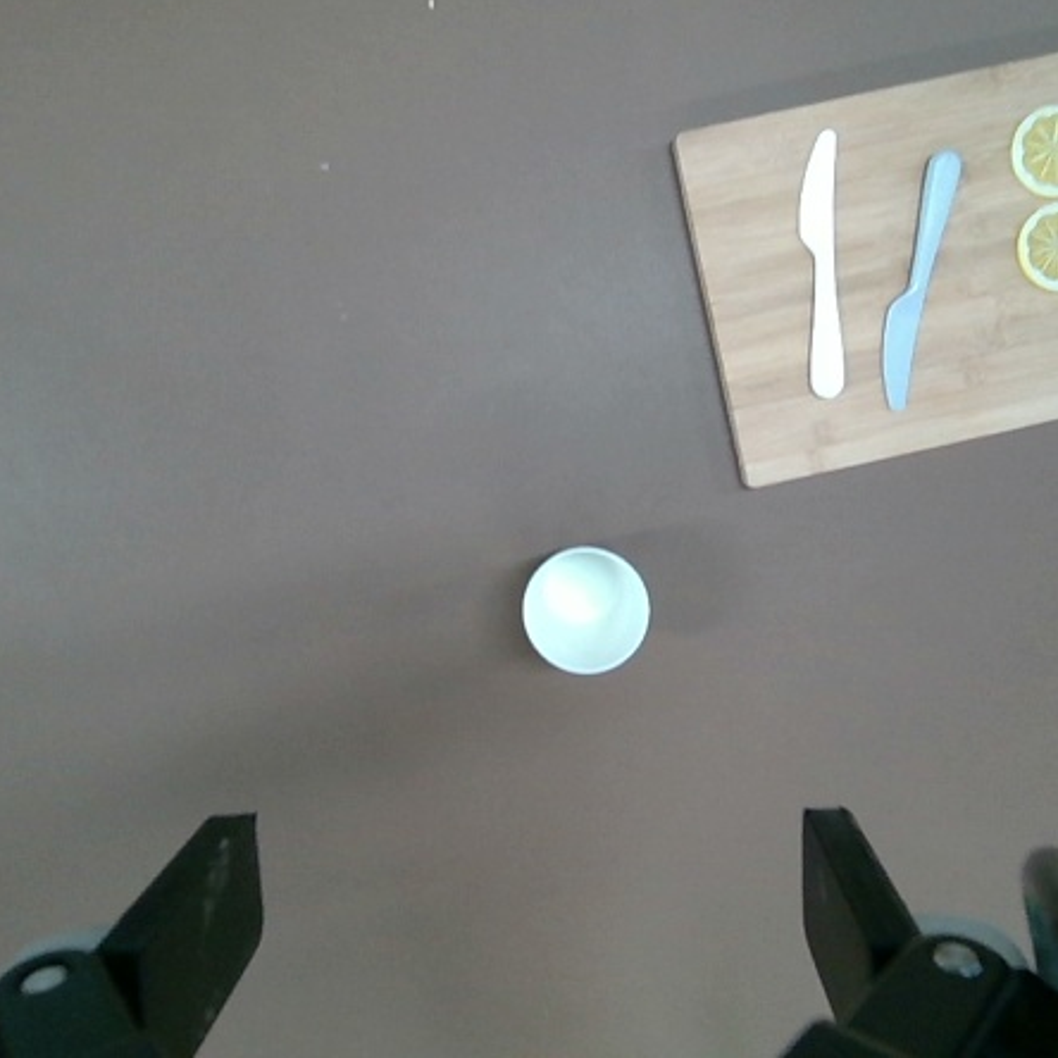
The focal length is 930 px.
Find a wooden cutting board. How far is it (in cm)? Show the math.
Position in the image: (947, 263)
Edges: (911, 84), (986, 434)
Span in pixels = sqrt((986 - 911)^2 + (434 - 84)^2) = 358 px
Actual span ≈ 24.2 cm
Depth = focal length * actual span / span in pixels = 930 * 24.2 / 358 = 62.9 cm
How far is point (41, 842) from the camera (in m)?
0.633
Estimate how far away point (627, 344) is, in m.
0.628
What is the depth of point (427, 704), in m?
0.640
